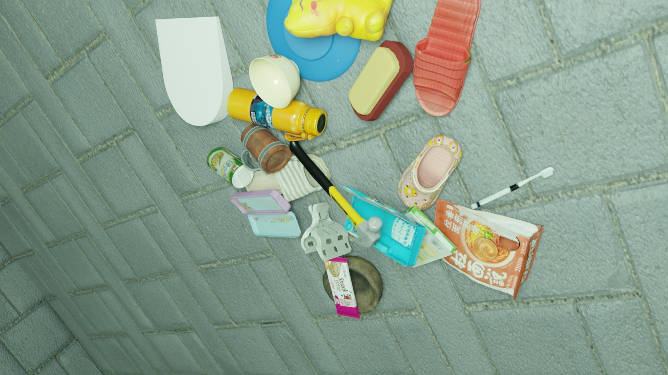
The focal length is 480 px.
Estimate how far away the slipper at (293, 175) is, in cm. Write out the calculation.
Edge pixels: (246, 190), (323, 160)
Physical size parallel to the image plane: about 21.0 cm
Size in pixels = sqrt((323 - 246)^2 + (190 - 160)^2) = 83 px
Distance from the camera = focal length * physical size / size in pixels = 480 * 21.0 / 83 = 121.4 cm
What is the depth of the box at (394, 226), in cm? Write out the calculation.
Edge pixels: (341, 187), (424, 236)
Physical size parallel to the image plane: about 21.3 cm
Size in pixels = sqrt((424 - 341)^2 + (236 - 187)^2) = 96 px
Distance from the camera = focal length * physical size / size in pixels = 480 * 21.3 / 96 = 106.5 cm
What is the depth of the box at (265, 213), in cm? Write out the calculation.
Edge pixels: (230, 197), (299, 236)
Physical size parallel to the image plane: about 21.3 cm
Size in pixels = sqrt((299 - 230)^2 + (236 - 197)^2) = 79 px
Distance from the camera = focal length * physical size / size in pixels = 480 * 21.3 / 79 = 129.4 cm
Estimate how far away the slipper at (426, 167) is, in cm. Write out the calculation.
Edge pixels: (450, 137), (408, 207)
Physical size parallel to the image plane: about 17.3 cm
Size in pixels = sqrt((450 - 408)^2 + (207 - 137)^2) = 82 px
Distance from the camera = focal length * physical size / size in pixels = 480 * 17.3 / 82 = 101.3 cm
